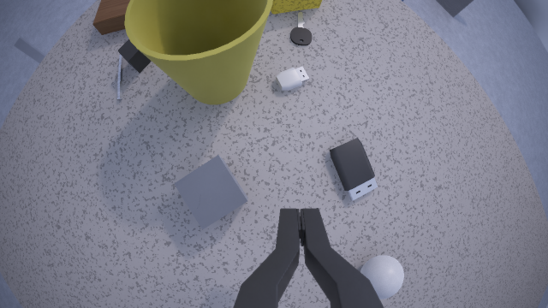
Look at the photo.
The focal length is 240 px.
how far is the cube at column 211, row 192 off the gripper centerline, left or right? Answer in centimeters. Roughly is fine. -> 6cm to the left
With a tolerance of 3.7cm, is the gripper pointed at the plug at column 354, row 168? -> No
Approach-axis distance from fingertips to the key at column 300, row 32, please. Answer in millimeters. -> 162mm
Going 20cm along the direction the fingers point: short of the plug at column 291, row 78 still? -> No
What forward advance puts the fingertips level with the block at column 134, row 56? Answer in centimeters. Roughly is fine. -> 10cm
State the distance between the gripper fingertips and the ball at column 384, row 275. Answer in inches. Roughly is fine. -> 4in
